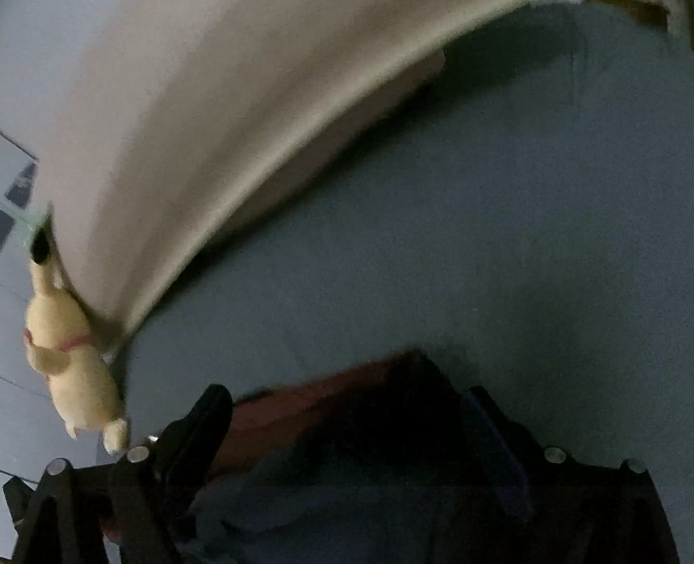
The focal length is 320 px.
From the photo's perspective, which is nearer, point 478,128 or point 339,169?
point 478,128

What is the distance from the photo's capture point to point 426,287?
237 mm

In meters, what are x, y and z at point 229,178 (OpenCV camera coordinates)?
(-0.121, -0.108, 0.309)

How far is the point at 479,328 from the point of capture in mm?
200

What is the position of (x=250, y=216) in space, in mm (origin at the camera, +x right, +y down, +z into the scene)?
(-124, -85, 399)

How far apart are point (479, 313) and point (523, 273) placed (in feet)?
0.137

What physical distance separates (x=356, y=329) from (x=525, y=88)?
31.6 centimetres

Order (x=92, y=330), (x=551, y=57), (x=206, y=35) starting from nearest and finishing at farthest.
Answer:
(x=206, y=35) < (x=551, y=57) < (x=92, y=330)

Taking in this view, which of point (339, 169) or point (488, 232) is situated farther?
point (339, 169)

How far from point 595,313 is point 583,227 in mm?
64

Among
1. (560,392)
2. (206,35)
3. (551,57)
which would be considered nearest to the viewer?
(560,392)

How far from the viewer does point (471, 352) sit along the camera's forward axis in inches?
7.71

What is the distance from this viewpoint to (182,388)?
35.5 centimetres

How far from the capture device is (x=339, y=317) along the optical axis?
26.9cm

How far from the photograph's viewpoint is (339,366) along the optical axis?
24.7cm

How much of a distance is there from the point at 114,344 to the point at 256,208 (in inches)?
18.09

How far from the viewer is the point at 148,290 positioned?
441 mm

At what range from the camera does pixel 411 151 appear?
319 millimetres

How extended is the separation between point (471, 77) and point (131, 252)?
0.501 metres

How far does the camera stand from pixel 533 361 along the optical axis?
6.74 inches

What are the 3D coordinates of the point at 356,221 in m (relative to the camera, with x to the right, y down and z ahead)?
(0.009, -0.059, 0.314)

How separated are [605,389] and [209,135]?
37.1 cm

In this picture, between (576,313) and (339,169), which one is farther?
(339,169)
